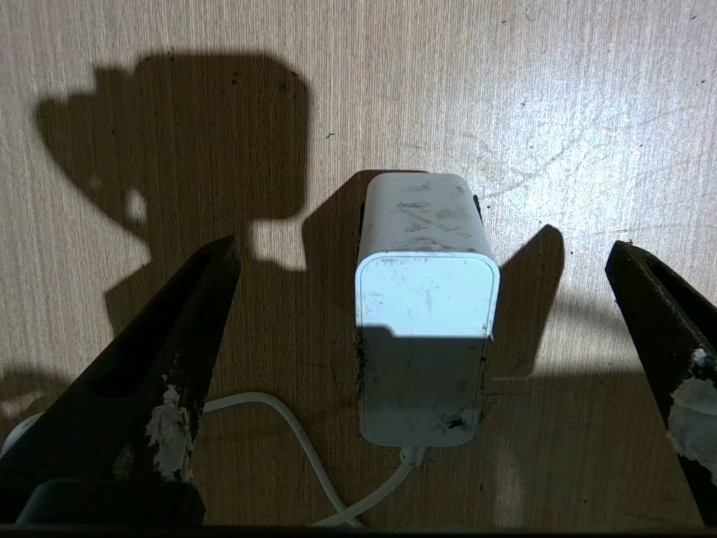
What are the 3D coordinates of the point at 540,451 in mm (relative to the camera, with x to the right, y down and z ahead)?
(63, 63, 164)

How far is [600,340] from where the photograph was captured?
0.152m

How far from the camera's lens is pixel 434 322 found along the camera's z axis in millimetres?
95

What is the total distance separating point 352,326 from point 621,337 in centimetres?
8.6

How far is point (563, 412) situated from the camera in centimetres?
15.9

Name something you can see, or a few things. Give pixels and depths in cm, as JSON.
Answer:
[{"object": "small white cube-shaped adapter", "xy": [423, 314], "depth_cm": 9.4}]

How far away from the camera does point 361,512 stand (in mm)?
159

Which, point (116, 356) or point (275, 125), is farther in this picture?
point (275, 125)

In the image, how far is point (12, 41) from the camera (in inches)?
5.40

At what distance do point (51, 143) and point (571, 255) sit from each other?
156 millimetres

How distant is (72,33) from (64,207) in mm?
48

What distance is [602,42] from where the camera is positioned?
0.429 ft

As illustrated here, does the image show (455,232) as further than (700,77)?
No

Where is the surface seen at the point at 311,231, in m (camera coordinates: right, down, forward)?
(-0.014, -0.011, 0.147)

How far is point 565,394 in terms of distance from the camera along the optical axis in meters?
0.158

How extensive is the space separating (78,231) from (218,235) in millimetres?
42

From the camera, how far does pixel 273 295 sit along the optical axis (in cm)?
15.2
